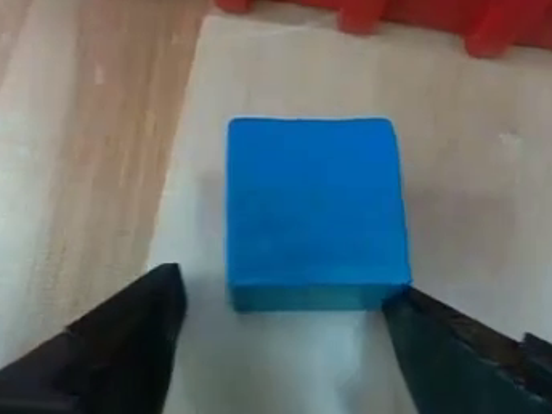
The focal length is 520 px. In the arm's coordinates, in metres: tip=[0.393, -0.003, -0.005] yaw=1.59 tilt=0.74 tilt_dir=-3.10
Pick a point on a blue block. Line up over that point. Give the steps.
Blue block: pixel (316, 209)
Going straight down, the gripper lands at: (277, 287)
Gap right in the image ≈ 0.005 m
Gap up in the image ≈ 0.009 m
Image right, in the arm's axes = (cos(yaw), sin(yaw)) = (cos(1.59), sin(1.59)) = (-0.019, 1.000)
Image up, in the arm's axes = (-sin(yaw), cos(yaw)) = (-1.000, -0.019)
Move = gap right · image right + gap up · image up = 0.005 · (-0.019, 1.000) + 0.009 · (-1.000, -0.019) = (-0.009, 0.005) m
Goal = tip + move = (0.393, -0.003) + (-0.009, 0.005) = (0.384, 0.002) m
Length of the move = √((-0.009)² + 0.005²) = 0.010 m
Lined up before the move (within 0.02 m)? 0.010 < 0.02, so yes
